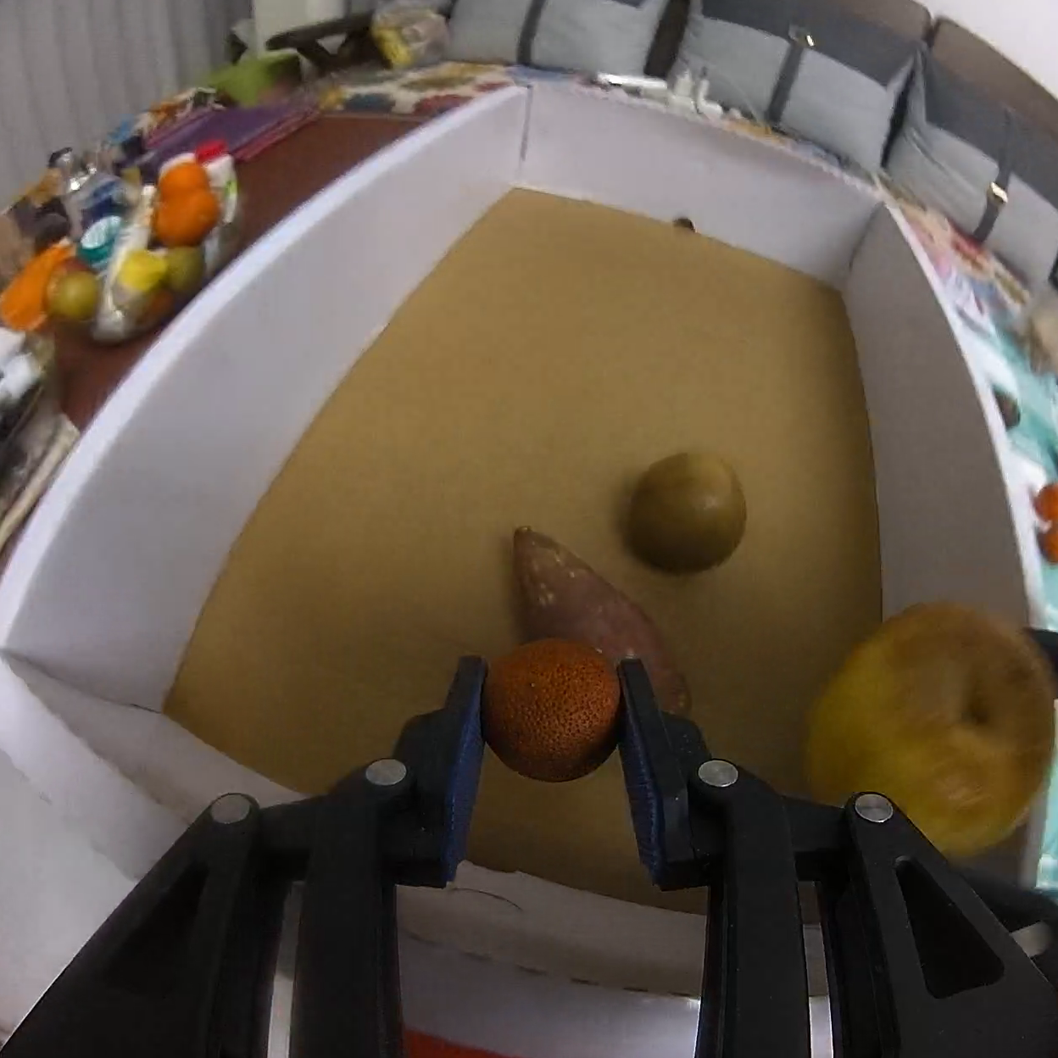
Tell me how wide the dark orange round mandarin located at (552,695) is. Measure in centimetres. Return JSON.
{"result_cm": 2.9}
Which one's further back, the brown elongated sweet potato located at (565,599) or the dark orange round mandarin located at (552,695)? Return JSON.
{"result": "brown elongated sweet potato"}
